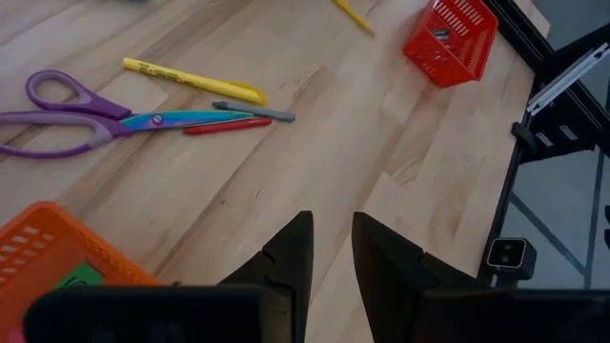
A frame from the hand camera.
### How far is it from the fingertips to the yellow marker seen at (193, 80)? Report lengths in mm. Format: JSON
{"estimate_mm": 250}

